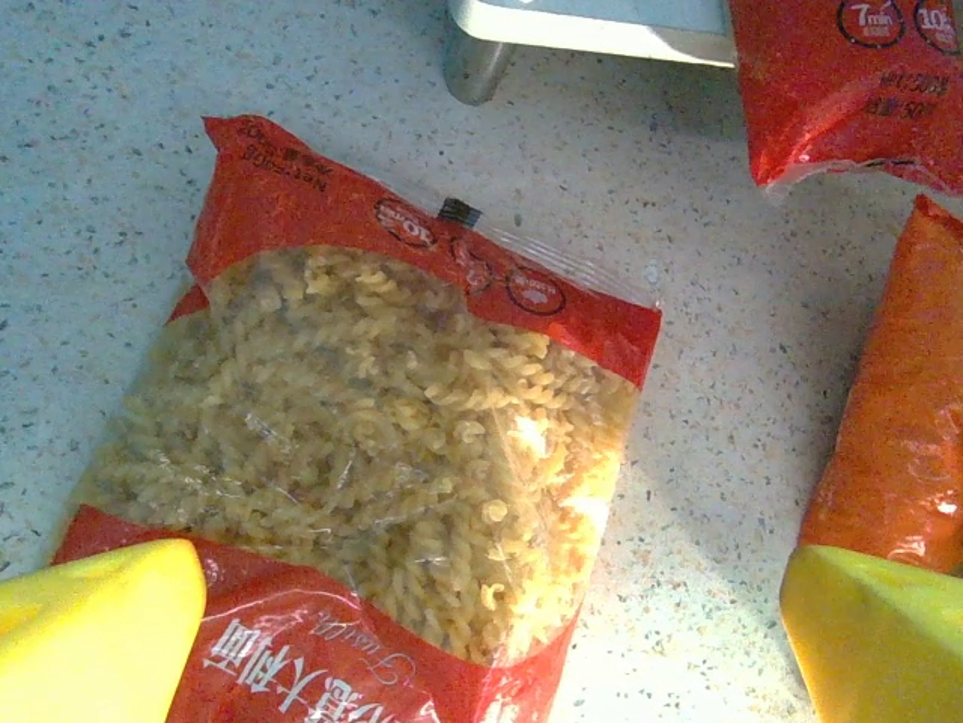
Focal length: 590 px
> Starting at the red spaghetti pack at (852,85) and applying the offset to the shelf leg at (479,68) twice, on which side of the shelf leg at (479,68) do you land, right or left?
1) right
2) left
2
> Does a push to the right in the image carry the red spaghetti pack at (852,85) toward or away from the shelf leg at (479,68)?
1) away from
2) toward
1
